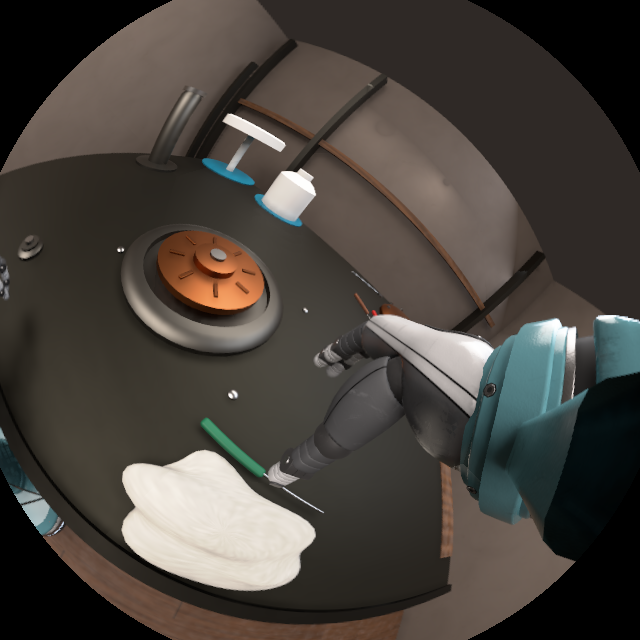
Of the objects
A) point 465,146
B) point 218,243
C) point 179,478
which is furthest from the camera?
point 465,146

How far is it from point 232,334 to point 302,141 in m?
2.08

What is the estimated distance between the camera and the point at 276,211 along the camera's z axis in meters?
1.09

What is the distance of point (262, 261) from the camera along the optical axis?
2.265 feet

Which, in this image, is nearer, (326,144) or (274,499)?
(274,499)

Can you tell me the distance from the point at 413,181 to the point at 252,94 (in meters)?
2.01

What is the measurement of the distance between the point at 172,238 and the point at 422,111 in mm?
2267

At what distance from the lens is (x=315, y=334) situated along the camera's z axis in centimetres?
62.6

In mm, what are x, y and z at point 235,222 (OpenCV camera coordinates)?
(-339, -391, 743)

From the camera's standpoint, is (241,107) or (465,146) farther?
(241,107)

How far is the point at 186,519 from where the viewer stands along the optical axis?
131mm

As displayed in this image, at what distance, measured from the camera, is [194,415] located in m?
0.27

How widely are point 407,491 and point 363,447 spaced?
0.715ft

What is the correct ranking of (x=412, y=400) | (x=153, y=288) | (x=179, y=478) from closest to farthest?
1. (x=412, y=400)
2. (x=179, y=478)
3. (x=153, y=288)

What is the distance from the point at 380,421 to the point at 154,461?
1.020 feet

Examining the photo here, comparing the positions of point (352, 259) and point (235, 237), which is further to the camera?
point (352, 259)

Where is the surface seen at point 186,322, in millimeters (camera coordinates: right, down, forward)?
(-240, 4, 330)

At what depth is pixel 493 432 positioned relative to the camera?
3.1 cm

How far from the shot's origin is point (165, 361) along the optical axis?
0.29 meters

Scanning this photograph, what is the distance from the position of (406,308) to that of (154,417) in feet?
7.21

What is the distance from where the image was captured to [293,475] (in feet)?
0.33

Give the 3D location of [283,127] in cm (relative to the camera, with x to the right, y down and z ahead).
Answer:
(-36.3, -191.4, 147.4)

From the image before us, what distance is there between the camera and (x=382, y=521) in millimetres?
316
